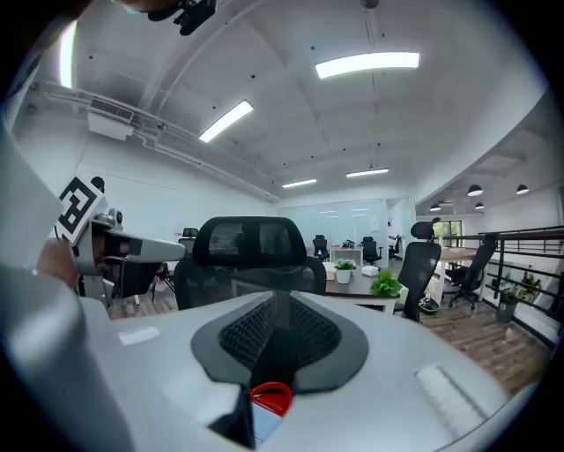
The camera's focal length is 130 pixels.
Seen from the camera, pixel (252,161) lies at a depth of 2.10 meters.
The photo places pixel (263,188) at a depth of 2.47 meters.
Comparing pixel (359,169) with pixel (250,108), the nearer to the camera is pixel (250,108).
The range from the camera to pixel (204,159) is 1.47 meters.
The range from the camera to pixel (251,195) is 2.45 meters.
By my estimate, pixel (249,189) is 2.34 meters from the camera.
